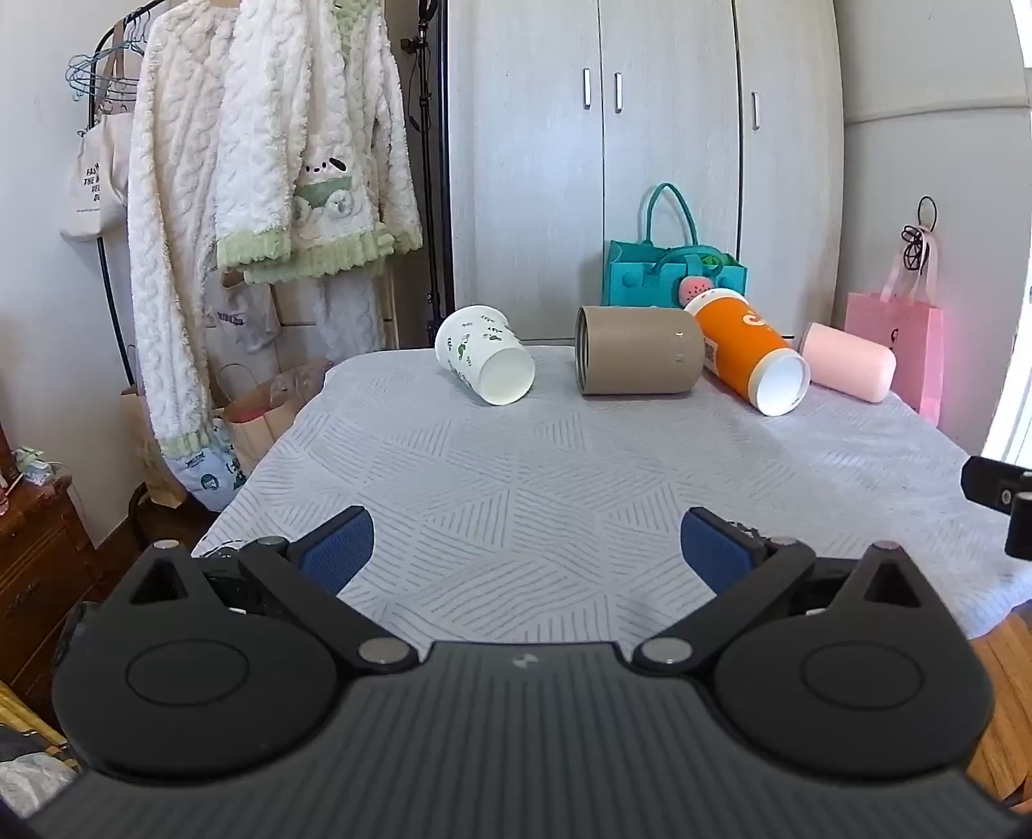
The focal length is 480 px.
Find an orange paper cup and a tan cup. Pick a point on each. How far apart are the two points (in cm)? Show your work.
Orange paper cup: at (747, 353), depth: about 37.7 cm
Tan cup: at (629, 350), depth: about 37.7 cm
Gap in the image plane: about 10.6 cm
Depth gap = 37.7 - 37.7 = 0.0 cm
Straight-line distance = sqrt(gap in the image plane^2 + depth gap^2) = sqrt(10.6^2 + 0.0^2) = 10.6 cm
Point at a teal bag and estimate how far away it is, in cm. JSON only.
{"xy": [643, 275], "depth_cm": 88.5}
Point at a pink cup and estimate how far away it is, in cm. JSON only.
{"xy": [843, 362], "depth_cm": 40.1}
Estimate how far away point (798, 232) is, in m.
1.050
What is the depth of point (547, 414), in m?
0.376
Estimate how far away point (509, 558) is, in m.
0.232
